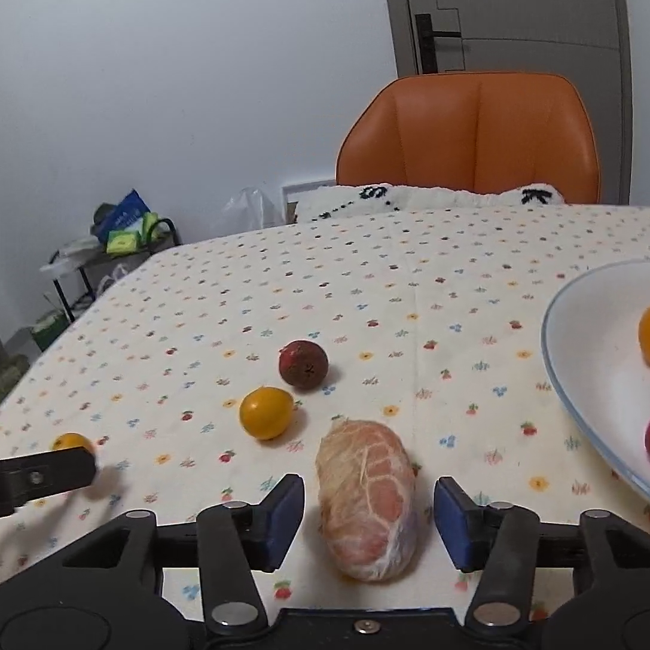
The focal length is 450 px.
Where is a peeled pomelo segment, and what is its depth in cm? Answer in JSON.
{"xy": [365, 473], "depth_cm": 13.6}
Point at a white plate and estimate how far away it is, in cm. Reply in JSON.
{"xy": [598, 371], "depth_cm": 19.9}
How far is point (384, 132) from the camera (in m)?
0.74
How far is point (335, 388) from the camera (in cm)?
23.8
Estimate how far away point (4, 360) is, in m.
2.03
